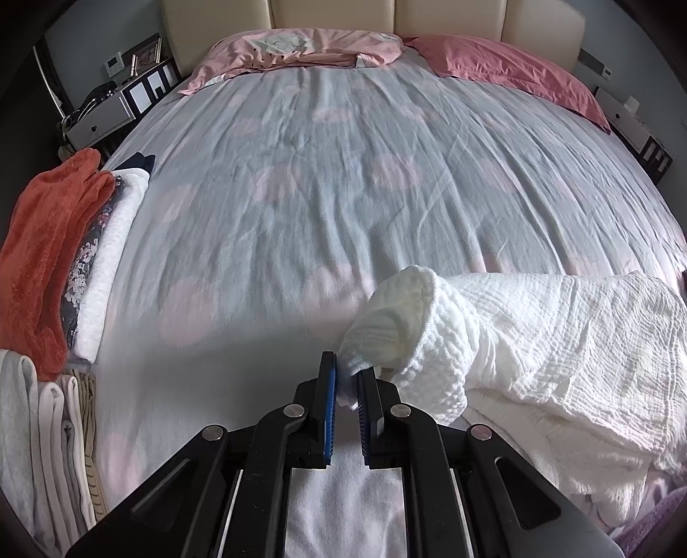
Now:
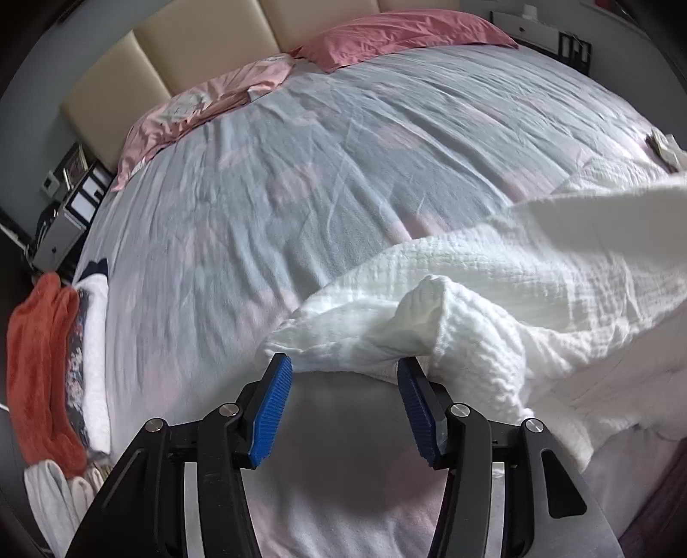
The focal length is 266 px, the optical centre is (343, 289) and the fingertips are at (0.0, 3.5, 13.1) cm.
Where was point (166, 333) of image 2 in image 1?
[212, 262]
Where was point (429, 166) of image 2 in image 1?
[516, 216]
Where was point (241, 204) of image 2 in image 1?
[332, 165]
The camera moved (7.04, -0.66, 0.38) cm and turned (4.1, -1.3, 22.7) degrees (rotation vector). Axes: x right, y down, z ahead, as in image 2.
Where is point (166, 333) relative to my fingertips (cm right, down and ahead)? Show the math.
Match in image 1: (212, 262)
Lens distortion: too large to triangulate
Depth by eye ≈ 24.4 cm
Right of the camera ≈ -19.6 cm
Down from the camera ≈ 4.9 cm
Offset = (right, down, depth) - fingertips = (-19.6, 4.9, 24.4) - (0.0, 3.5, 13.1) = (-19.6, 1.4, 11.3) cm
Would closing now pinch that exact spot? no
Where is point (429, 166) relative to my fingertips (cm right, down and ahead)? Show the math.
Match in image 1: (516, 216)
Lens distortion: too large to triangulate
Depth by eye ≈ 25.6 cm
Right of the camera ≈ 9.4 cm
Down from the camera ≈ -13.5 cm
Offset = (right, down, depth) - fingertips = (9.4, -13.5, 25.6) - (0.0, 3.5, 13.1) = (9.4, -17.0, 12.5) cm
Would closing now pinch that exact spot? no
